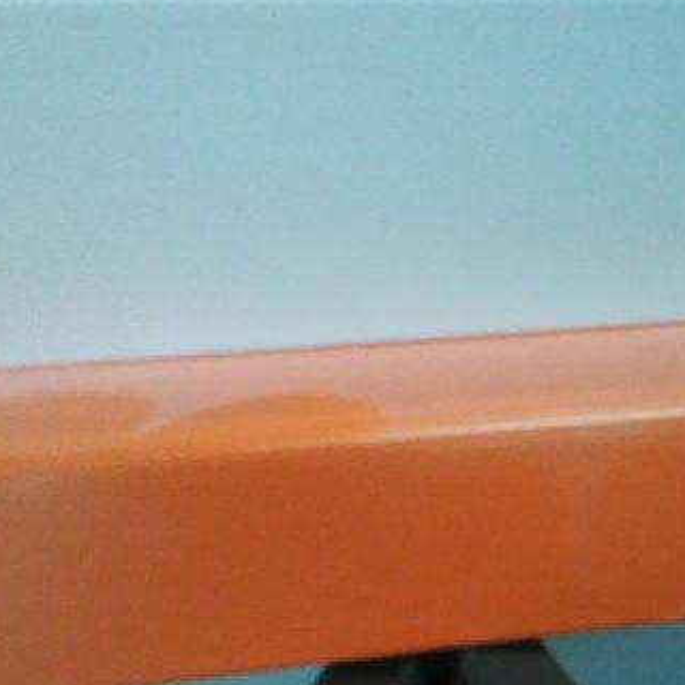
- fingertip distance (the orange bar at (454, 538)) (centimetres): 3.6
